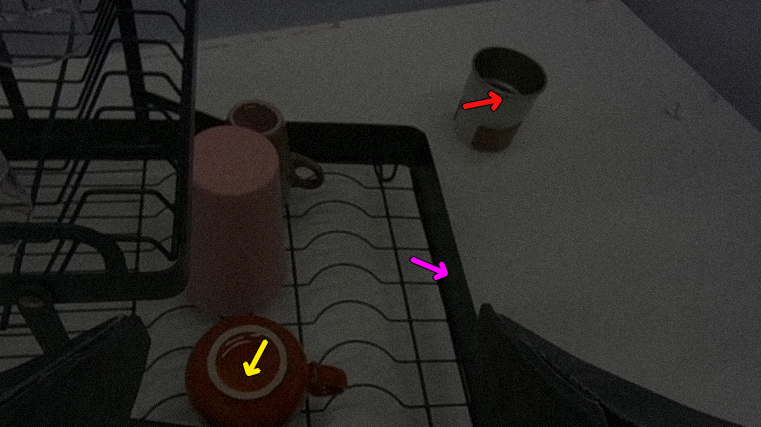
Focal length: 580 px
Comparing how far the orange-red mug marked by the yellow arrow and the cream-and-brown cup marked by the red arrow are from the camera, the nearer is the orange-red mug.
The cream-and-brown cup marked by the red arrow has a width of 7.2 cm.
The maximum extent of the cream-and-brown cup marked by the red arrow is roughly 10.7 cm.
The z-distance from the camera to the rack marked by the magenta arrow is 47.6 cm.
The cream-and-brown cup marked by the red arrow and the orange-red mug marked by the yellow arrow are 36.9 cm apart.
